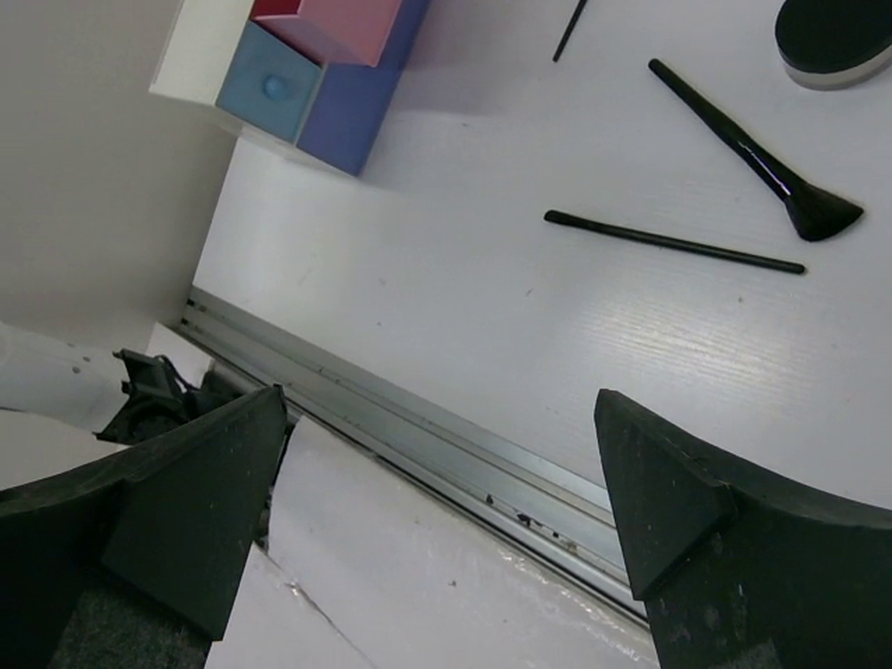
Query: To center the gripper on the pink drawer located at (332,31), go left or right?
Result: From what I can see, left.
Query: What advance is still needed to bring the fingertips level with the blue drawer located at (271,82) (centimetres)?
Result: 38.5 cm along the approach axis.
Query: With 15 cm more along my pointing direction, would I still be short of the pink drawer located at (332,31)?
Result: yep
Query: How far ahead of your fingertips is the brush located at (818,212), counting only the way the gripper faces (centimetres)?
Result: That'd be 15.9 cm.
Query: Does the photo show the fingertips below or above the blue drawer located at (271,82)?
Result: In the photo, the fingertips are below the blue drawer located at (271,82).
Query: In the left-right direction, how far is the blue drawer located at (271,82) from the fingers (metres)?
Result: From here, 0.160 m left.
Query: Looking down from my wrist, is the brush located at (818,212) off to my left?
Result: nope
